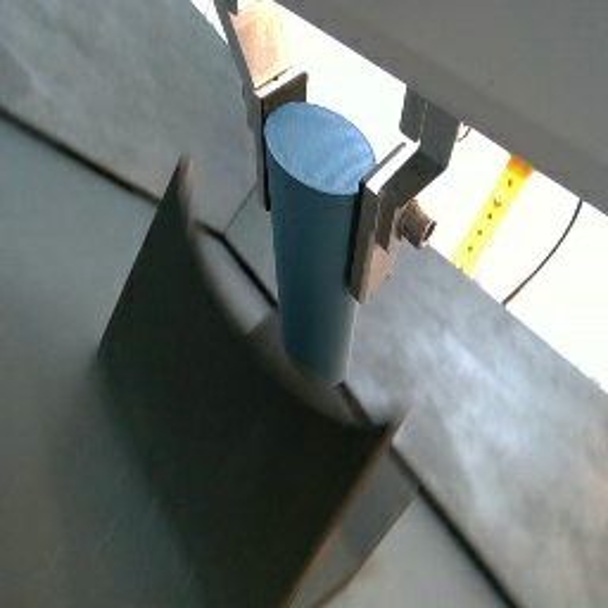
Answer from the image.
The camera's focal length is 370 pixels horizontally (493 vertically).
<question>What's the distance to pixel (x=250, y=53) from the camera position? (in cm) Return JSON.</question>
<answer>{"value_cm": 12.3}</answer>
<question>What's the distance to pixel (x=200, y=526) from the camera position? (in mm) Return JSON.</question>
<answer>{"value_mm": 124}</answer>
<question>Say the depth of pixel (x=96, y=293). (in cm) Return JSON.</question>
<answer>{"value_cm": 20.1}</answer>
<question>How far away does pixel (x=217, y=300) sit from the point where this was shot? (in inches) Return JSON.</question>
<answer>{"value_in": 5.3}</answer>
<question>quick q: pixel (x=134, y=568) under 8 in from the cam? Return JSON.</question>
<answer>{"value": true}</answer>
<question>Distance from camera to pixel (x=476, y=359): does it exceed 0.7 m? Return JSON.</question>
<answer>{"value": false}</answer>
